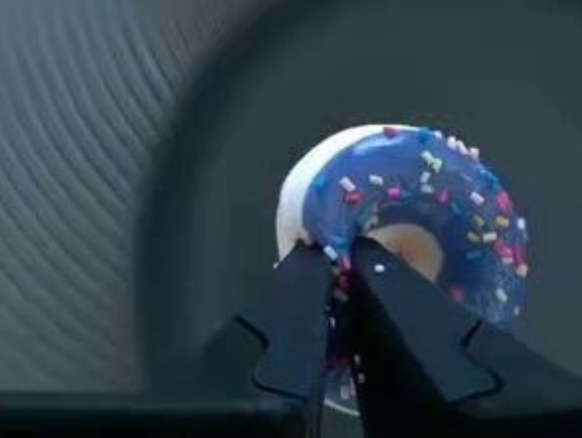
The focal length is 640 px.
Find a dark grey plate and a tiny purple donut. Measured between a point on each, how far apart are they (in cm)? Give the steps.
Dark grey plate: pixel (458, 40), depth ≈ 21.2 cm
Tiny purple donut: pixel (390, 183), depth ≈ 10.5 cm
Offset in the image plane ≈ 6.1 cm
Depth offset = 21.2 − 10.5 = 10.7 cm
Distance = √(offset in the image plane² + depth offset²) = √(6.1² + 10.7²) = 12.3 cm
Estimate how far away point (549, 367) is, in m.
0.063
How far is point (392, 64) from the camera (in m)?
0.206
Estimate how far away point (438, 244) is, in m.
0.108
